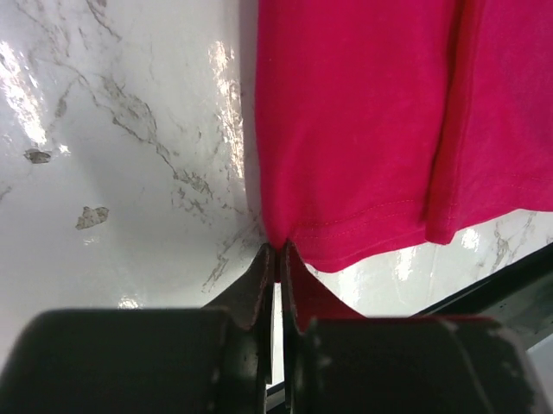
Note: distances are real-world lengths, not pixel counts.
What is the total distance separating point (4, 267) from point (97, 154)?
0.048 meters

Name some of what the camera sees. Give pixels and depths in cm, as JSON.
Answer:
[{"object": "red t-shirt", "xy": [363, 121], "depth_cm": 13.9}]

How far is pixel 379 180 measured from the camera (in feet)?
0.509

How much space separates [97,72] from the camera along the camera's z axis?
9.6 cm

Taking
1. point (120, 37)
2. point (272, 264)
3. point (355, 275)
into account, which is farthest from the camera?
point (355, 275)

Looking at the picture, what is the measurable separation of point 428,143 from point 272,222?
0.274 feet

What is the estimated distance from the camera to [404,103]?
0.143 m

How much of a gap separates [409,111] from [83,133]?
0.409 feet

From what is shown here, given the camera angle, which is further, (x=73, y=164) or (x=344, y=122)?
(x=344, y=122)

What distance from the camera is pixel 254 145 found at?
5.00 inches

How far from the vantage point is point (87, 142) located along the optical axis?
102 millimetres

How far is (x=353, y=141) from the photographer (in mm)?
141

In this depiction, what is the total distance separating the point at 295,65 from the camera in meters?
0.115

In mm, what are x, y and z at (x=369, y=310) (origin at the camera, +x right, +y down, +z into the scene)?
(54, 63, 208)

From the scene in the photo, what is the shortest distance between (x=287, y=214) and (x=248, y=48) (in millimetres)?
65

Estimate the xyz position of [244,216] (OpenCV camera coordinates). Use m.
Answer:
(-0.015, 0.004, 0.139)

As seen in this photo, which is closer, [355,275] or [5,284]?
[5,284]

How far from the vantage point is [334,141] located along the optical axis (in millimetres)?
137
